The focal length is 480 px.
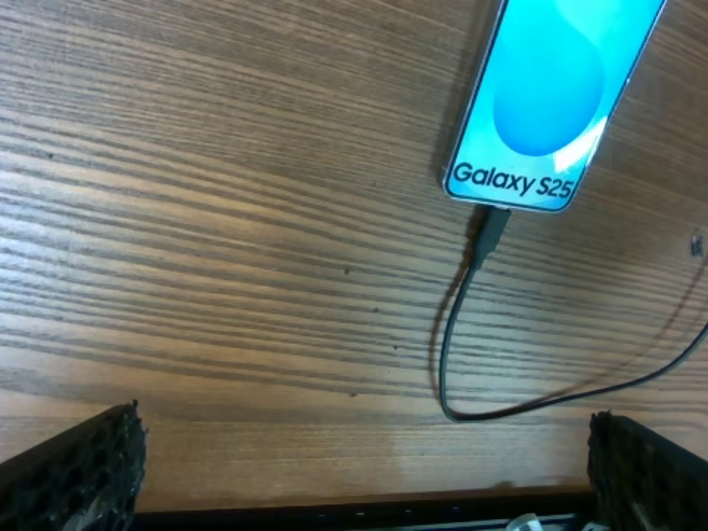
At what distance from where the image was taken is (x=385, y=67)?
0.185 metres

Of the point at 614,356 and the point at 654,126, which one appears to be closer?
the point at 654,126

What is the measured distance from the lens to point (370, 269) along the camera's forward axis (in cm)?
23.5

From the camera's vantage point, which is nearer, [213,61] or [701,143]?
[213,61]

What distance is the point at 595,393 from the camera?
0.334 metres

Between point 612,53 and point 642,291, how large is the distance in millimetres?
158

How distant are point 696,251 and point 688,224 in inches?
1.01

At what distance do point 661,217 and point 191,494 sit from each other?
1.057ft

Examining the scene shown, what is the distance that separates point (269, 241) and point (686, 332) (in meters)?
0.295

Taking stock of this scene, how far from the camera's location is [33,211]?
18.7 centimetres

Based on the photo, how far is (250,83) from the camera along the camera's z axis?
0.587 ft

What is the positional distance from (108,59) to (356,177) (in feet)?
0.327

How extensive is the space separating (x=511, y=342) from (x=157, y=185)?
0.212 m

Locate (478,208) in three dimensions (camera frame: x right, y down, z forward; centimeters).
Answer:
(6.1, -2.8, 23.0)

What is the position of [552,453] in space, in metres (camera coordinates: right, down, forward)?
(0.155, 0.147, 0.365)

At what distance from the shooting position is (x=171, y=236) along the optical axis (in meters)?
0.205

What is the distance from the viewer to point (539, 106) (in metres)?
0.199

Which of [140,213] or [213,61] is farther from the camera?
[140,213]

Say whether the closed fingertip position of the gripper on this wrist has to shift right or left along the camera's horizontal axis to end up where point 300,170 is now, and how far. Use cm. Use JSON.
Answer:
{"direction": "left", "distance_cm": 2.6}

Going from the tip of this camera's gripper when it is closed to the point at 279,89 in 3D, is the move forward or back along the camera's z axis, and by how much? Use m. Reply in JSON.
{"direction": "forward", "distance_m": 0.087}

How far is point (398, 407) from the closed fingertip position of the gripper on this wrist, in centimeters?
20.8

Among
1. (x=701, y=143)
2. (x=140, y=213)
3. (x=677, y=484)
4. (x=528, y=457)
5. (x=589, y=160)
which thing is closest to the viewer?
(x=677, y=484)

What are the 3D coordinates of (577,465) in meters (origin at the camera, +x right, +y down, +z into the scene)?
(0.185, 0.165, 0.384)

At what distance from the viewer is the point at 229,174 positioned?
0.196 m

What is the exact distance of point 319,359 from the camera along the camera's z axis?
0.260 m

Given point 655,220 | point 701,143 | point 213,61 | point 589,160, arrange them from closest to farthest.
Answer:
point 213,61
point 589,160
point 701,143
point 655,220

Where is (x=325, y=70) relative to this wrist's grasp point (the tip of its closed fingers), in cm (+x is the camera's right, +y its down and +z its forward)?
(-1.4, -10.8, 8.7)
